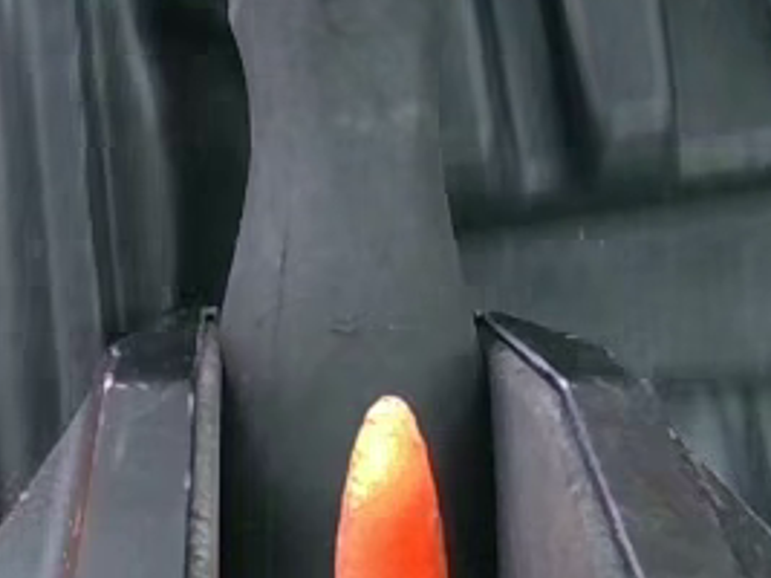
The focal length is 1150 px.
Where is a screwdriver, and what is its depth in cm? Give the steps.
Position in the image: (359, 553)
Edge pixels: (232, 274), (460, 274)
Size in pixels = 460 - 232 = 228 px
Actual size ≈ 1.7 cm
Depth = focal length × actual size / size in pixels = 1150 × 1.7 / 228 = 8.6 cm
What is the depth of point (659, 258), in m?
0.11
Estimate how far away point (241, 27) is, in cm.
8.8
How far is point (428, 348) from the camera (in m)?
0.08
